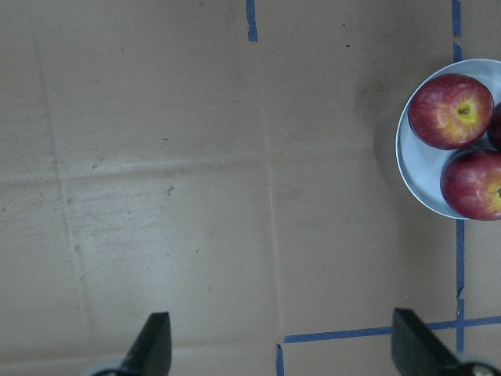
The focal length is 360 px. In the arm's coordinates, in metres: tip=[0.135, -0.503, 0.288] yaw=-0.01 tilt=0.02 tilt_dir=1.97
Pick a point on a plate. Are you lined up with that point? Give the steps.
Plate: pixel (419, 160)
Going straight down, the gripper lands at: (264, 217)
Error right in the picture ≈ 0.185 m
Error up in the picture ≈ 0.066 m
Picture right, in the arm's axes = (cos(yaw), sin(yaw)) = (cos(-0.01), sin(-0.01)) = (1.000, -0.010)
Picture up, in the arm's axes = (-sin(yaw), cos(yaw)) = (0.010, 1.000)
Move = error right × picture right + error up × picture up = 0.185 × (1.000, -0.010) + 0.066 × (0.010, 1.000) = (0.186, 0.064) m
Target = tip + move = (0.135, -0.503) + (0.186, 0.064) = (0.321, -0.439) m
Distance to move = √(0.186² + 0.064²) = 0.197 m
Lined up (within 0.02 m)? 0.197 ≥ 0.02, so no
